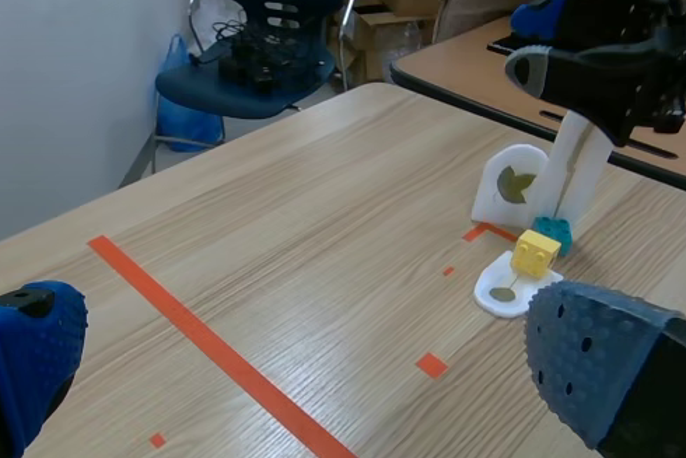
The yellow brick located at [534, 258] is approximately 3.3 centimeters in width.
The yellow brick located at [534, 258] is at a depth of 49.2 centimeters.
